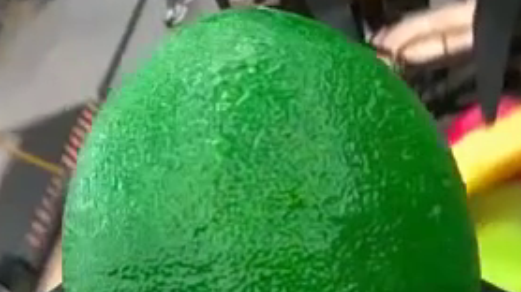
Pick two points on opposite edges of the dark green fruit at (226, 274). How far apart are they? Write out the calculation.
Actual size: about 5.9 cm
Edge pixels: (66, 283), (476, 262)
Size in pixels = sqrt((476 - 66)^2 + (283 - 262)^2) = 411 px
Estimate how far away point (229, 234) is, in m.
0.08
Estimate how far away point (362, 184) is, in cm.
7.8
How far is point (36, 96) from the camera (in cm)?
334.0
